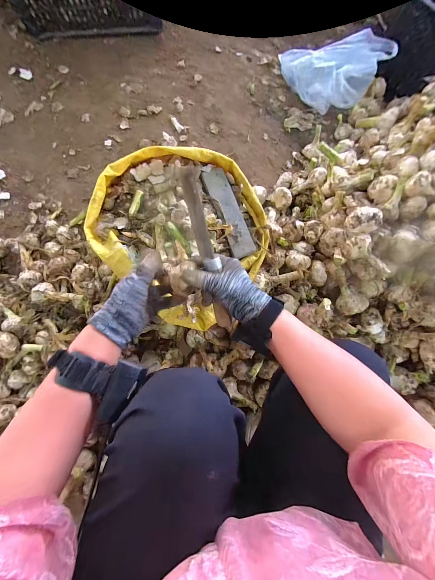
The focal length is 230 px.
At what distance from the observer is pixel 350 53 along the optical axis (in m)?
0.69

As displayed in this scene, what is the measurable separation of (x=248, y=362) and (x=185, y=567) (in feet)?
1.26

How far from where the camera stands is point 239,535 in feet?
0.71

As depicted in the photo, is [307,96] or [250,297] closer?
[250,297]

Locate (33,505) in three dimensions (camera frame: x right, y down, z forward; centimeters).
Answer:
(-17.4, 20.4, 22.0)

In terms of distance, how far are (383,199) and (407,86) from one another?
0.55 meters

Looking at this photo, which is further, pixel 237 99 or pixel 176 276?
pixel 237 99

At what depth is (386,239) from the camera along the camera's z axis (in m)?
0.47

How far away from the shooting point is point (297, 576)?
174mm

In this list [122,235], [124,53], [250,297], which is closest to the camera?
[250,297]

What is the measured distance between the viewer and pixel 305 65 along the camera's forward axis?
708mm

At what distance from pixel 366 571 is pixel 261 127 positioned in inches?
36.67

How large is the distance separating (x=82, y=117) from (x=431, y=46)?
104.0 centimetres

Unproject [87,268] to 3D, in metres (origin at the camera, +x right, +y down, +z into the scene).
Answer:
(-0.329, -0.054, 0.587)

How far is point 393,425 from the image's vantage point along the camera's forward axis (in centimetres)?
23.7

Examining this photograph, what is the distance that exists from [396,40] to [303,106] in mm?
291

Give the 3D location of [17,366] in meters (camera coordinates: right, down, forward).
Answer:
(-0.470, 0.179, 0.545)

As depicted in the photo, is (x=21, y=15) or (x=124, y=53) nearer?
(x=21, y=15)

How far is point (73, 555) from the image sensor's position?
23.3cm

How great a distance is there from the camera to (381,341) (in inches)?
21.31

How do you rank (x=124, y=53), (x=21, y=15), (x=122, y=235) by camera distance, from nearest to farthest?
(x=122, y=235) → (x=21, y=15) → (x=124, y=53)

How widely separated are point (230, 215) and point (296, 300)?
0.24 meters

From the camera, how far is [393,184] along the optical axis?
49.1cm
